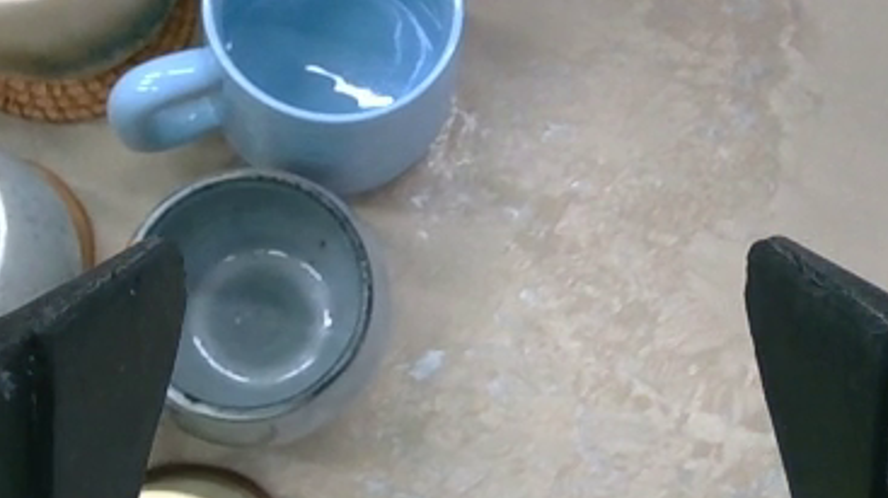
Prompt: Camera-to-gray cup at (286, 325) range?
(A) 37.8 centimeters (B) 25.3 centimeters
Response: (A) 37.8 centimeters

